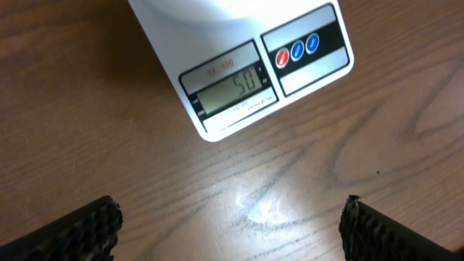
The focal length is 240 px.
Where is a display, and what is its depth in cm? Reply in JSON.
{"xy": [242, 84], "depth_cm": 19.1}
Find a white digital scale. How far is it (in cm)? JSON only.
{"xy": [250, 53], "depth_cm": 18.7}
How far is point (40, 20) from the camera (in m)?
0.183
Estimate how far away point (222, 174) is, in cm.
21.7
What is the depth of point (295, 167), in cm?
22.7
